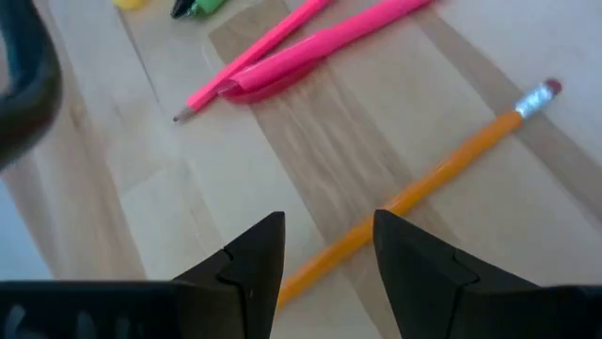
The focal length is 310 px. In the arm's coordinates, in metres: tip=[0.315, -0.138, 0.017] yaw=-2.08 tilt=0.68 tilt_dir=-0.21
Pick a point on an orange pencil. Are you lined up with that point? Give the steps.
Orange pencil: pixel (424, 179)
Spot straight below the gripper: (340, 232)
Offset right in the image ≈ 0.037 m
Offset up in the image ≈ 0.020 m
Image right, in the arm's axes = (cos(yaw), sin(yaw)) = (cos(-2.08), sin(-2.08)) = (-0.487, -0.873)
Image up, in the arm's axes = (-sin(yaw), cos(yaw)) = (0.873, -0.487)
Move = offset right · image right + offset up · image up = 0.037 · (-0.487, -0.873) + 0.020 · (0.873, -0.487) = (-0.001, -0.042) m
Goal = tip + move = (0.315, -0.138) + (-0.001, -0.042) = (0.314, -0.180) m
Length of the move = √((-0.001)² + (-0.042)²) = 0.042 m
Lined up (within 0.02 m)? 0.042 ≥ 0.02, so no
